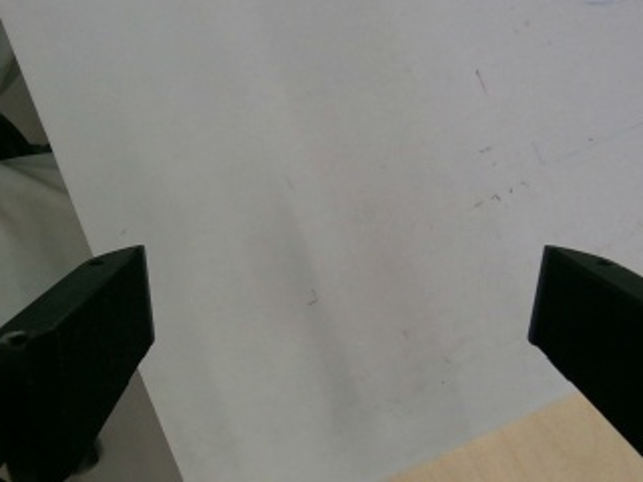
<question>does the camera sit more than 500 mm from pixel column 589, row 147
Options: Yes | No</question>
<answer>No</answer>
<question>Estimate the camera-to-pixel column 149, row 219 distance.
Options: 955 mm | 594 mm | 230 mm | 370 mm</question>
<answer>230 mm</answer>
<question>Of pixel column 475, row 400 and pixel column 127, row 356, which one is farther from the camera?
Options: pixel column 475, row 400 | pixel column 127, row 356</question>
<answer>pixel column 475, row 400</answer>
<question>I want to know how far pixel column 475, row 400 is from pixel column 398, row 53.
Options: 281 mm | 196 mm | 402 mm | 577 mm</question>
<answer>196 mm</answer>
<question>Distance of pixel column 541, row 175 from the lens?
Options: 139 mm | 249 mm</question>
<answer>249 mm</answer>
